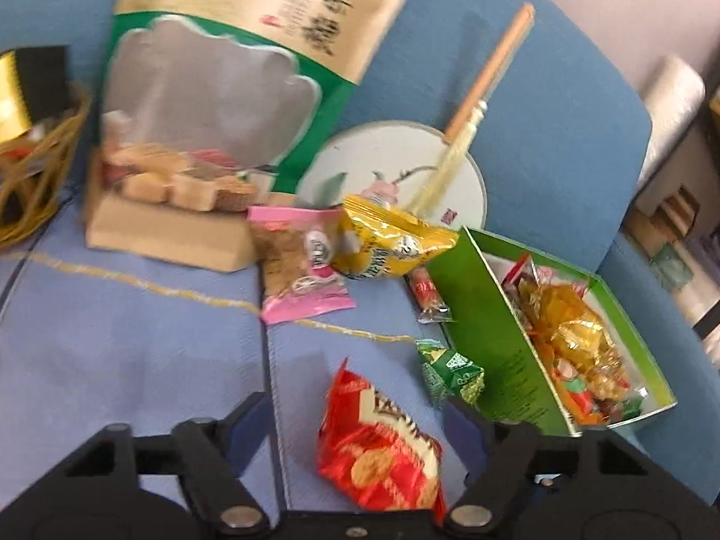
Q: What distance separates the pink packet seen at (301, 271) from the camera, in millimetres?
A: 237
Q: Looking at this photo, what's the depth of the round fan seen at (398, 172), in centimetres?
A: 29.8
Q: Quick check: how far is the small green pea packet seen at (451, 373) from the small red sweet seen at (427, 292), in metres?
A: 0.088
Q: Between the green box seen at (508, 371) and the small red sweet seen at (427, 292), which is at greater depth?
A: small red sweet
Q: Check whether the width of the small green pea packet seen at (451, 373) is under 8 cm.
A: yes
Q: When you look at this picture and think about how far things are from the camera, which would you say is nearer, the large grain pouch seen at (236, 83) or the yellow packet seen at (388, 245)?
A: large grain pouch
